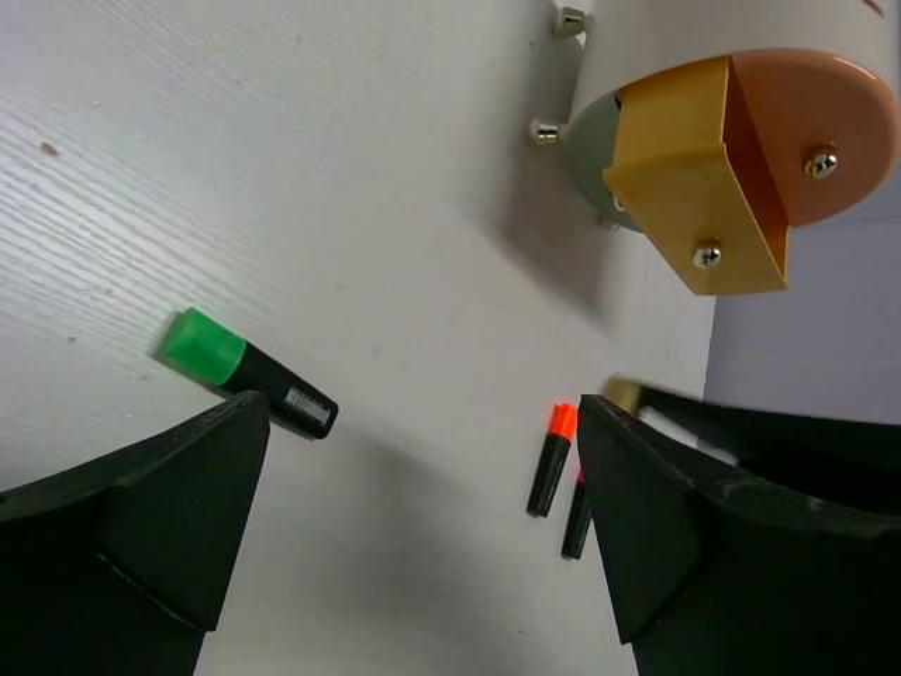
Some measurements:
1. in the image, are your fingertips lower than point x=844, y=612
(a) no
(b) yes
a
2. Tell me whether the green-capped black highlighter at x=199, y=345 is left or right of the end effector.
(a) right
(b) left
b
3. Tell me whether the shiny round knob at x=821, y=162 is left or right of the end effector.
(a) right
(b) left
a
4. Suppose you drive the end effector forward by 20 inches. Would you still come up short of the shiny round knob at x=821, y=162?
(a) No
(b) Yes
a
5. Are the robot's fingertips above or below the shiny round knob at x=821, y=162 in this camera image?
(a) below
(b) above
a
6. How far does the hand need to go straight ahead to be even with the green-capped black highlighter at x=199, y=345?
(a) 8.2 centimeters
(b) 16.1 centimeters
a
